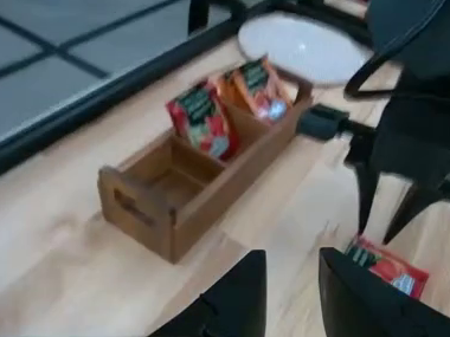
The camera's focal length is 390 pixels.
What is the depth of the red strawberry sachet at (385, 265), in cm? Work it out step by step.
True span ≈ 7.4 cm
Edges: (349, 245), (423, 287)
Apparent span = √((423 − 349)² + (287 − 245)²) = 85 px
Distance = focal length × true span ÷ apparent span = 390 × 7.4 ÷ 85 = 34.0 cm
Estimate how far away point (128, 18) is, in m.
2.360
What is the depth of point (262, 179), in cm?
40.0
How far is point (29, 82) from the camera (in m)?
1.786
